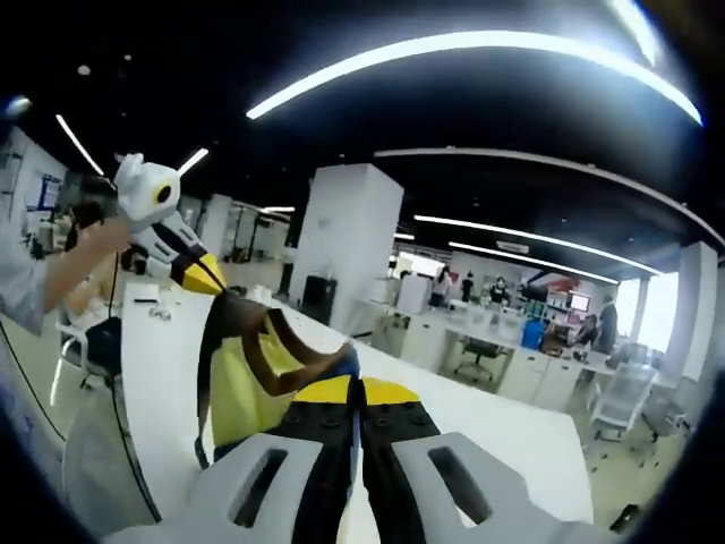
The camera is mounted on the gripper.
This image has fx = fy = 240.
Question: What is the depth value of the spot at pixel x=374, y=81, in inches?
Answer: 66.3

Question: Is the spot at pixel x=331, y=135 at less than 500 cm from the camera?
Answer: Yes

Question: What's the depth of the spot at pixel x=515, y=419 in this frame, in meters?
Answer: 0.656

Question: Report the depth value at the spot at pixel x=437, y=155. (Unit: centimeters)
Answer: 269.5

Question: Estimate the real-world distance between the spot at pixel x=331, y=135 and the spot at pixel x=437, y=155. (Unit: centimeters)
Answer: 142.4

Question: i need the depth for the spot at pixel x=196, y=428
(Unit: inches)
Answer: 15.1

